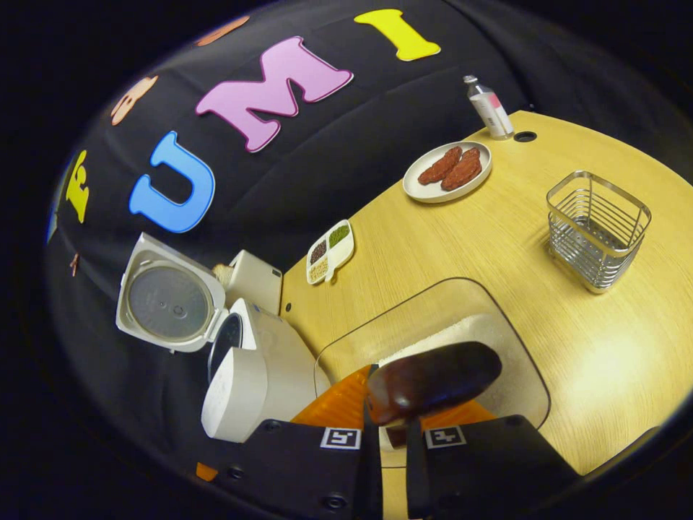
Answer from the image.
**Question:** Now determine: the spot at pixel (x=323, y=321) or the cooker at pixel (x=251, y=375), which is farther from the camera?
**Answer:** The spot at pixel (x=323, y=321)

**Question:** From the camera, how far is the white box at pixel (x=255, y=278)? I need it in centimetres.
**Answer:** 59.5 cm

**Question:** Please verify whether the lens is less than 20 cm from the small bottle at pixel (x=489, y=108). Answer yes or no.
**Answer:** No

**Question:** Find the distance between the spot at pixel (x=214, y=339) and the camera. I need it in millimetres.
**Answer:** 423 mm

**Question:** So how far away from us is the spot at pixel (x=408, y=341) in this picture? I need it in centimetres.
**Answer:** 27.6 cm

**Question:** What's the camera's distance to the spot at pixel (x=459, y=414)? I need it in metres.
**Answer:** 0.067 m

